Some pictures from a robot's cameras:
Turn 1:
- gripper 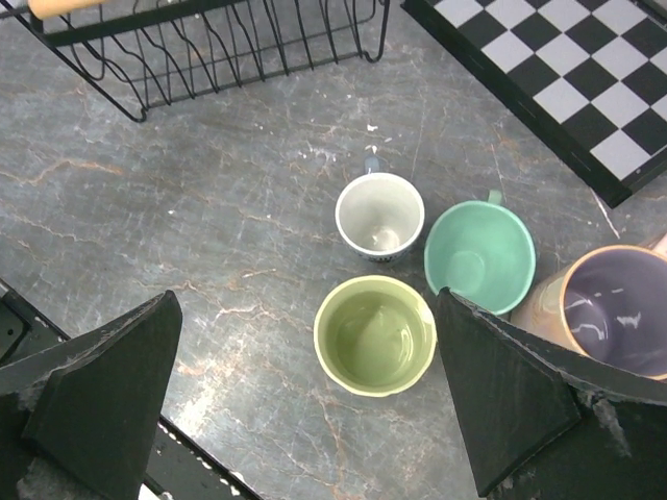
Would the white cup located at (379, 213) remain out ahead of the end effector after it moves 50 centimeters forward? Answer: No.
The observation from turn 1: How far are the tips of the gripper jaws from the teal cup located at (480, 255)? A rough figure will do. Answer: The fingertips are 30 centimeters from the teal cup located at (480, 255).
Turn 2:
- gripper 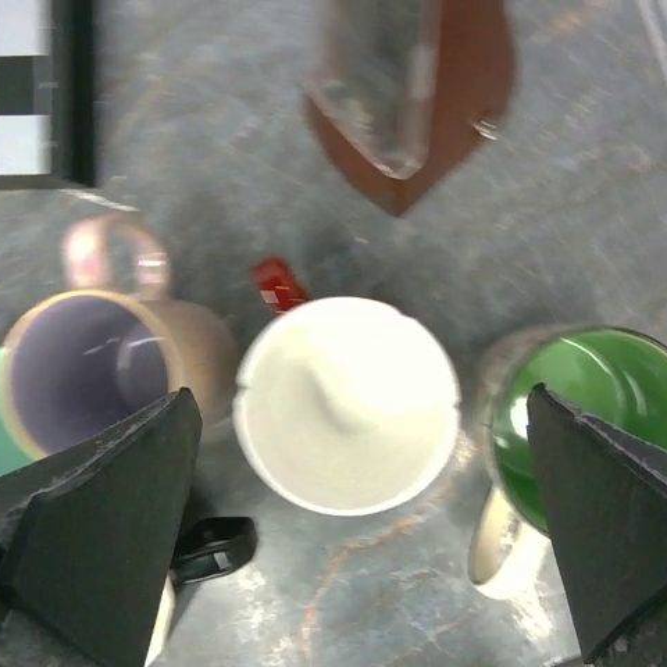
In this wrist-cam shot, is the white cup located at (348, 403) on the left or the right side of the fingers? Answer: Left.
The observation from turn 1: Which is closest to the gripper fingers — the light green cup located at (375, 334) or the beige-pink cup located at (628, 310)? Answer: The light green cup is closer.
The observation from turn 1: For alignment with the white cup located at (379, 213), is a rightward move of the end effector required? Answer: Yes.
